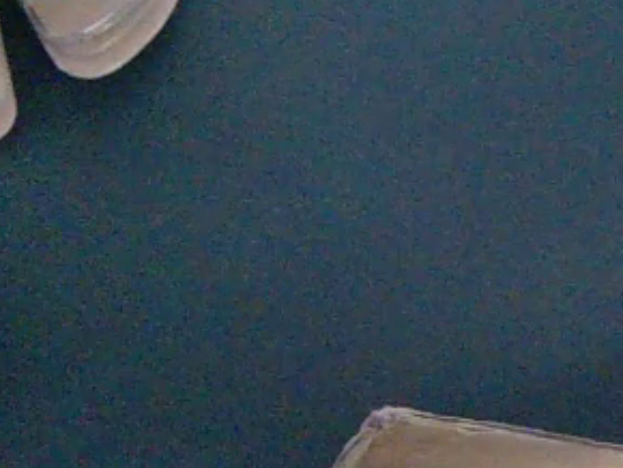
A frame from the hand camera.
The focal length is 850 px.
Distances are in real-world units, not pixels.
**Distance between the point at (x=267, y=271) and the point at (x=490, y=117) please**
approx. 0.090 metres

**Distance between the point at (x=576, y=301) and the point at (x=65, y=224) please**
approx. 0.154 metres

**Distance between the point at (x=258, y=18) and the point at (x=553, y=50) please**
approx. 0.100 metres

**Depth estimate for the point at (x=490, y=117), please.**
approx. 0.275 metres

**How far does the camera sit from the point at (x=267, y=271)?**
approx. 0.253 metres

**How far does the camera sit from the point at (x=65, y=224)?**
approx. 0.255 metres

